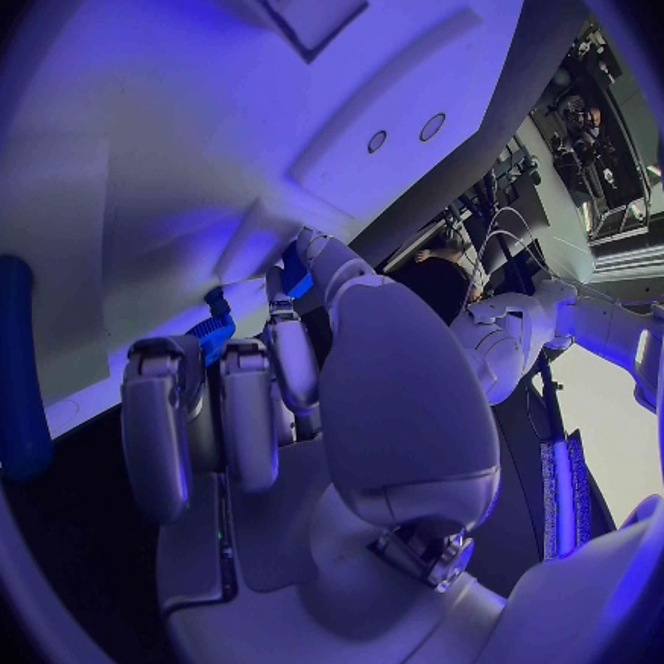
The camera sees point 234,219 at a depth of 0.09 metres.
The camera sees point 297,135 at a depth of 0.07 metres.
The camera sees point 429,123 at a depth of 0.09 metres.
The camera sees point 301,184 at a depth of 0.09 metres.
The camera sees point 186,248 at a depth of 0.08 metres.
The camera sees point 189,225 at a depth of 0.07 metres.
